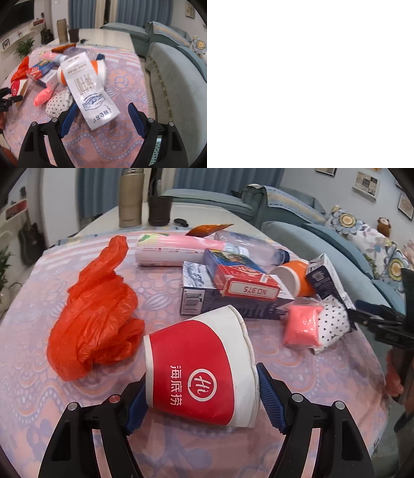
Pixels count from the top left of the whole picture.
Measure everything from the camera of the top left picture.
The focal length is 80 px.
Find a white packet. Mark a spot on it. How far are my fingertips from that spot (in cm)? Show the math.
Where the fingertips would meet: at (104, 106), depth ~ 12.9 cm
White packet: at (89, 90), depth ~ 12.8 cm
Forward = object depth - fingertip depth = 12.8 - 12.9 = -0.1 cm
Right of the fingertips ~ -2.4 cm
Down from the fingertips ~ -2.6 cm
Straight-line distance = sqrt(forward**2 + right**2 + down**2) = sqrt((-0.1)**2 + (-2.4)**2 + (-2.6)**2) = 3.5 cm
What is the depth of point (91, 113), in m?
0.11
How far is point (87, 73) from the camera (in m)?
0.13
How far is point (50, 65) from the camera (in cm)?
19.4
